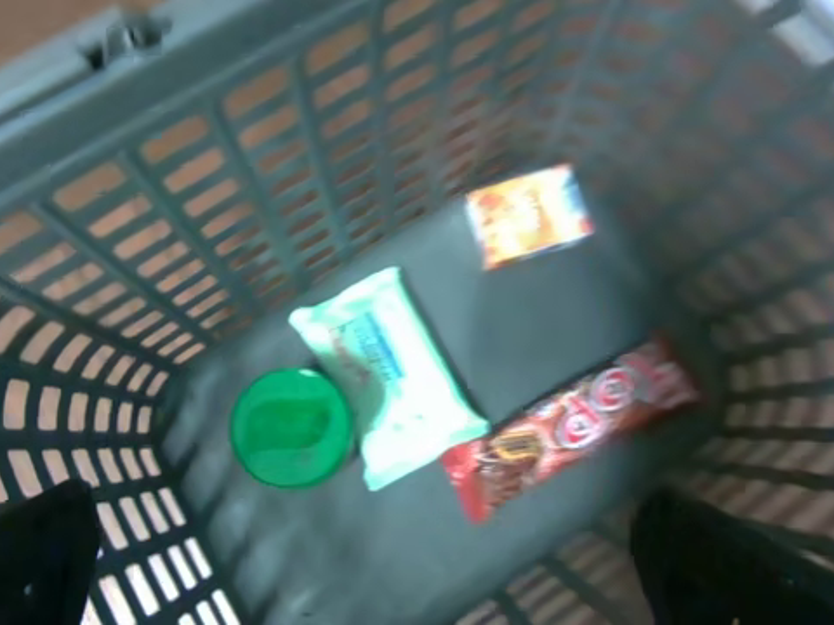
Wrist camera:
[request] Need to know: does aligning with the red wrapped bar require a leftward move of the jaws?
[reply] No.
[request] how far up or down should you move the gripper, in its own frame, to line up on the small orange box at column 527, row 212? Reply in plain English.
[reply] It's 3.9 centimetres down in the gripper's frame.
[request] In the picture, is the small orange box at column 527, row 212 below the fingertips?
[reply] No.
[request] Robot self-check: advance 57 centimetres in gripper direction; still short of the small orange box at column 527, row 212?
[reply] No.
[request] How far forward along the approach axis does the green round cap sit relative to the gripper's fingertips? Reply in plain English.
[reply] The green round cap is 17.6 centimetres ahead.
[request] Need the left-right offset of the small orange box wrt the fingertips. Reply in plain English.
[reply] I'd say 11.8 centimetres right.
